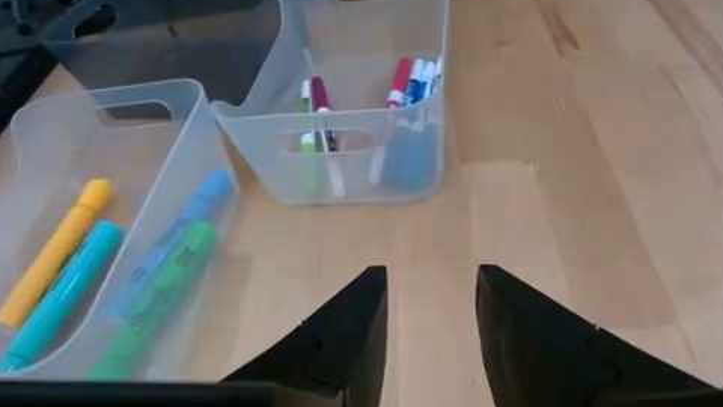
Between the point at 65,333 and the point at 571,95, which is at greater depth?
the point at 571,95
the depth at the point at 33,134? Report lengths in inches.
about 14.5 in
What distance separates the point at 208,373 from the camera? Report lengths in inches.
about 10.5 in
